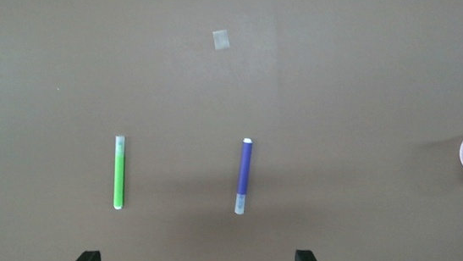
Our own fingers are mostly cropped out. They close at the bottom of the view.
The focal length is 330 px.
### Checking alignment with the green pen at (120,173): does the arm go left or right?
left

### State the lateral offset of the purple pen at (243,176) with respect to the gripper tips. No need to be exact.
right: 2 inches

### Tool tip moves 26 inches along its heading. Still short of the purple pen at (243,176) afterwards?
no

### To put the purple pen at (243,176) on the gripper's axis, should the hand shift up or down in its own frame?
down

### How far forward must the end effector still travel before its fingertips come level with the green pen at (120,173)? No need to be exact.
roughly 16 inches

